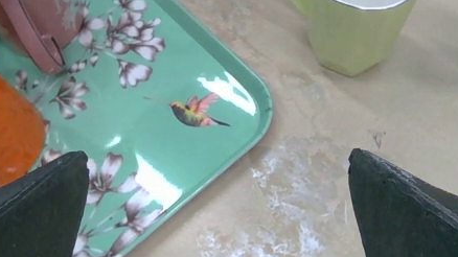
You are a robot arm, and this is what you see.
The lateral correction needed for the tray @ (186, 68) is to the left.
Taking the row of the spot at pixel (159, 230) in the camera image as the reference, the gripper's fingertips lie above it.
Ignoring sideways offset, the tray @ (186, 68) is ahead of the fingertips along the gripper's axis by 242 mm.
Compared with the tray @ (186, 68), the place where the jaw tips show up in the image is lower.
